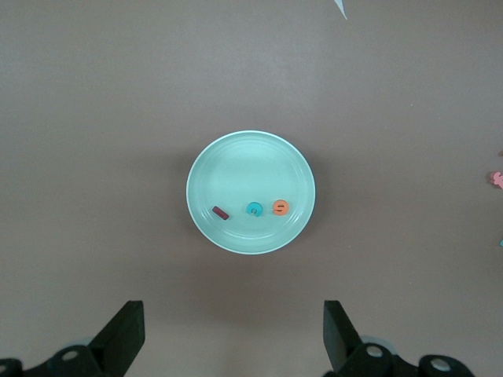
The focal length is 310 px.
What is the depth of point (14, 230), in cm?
50.9
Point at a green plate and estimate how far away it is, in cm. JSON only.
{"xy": [247, 166], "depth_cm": 47.6}
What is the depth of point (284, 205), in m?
0.49
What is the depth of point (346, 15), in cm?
42.3
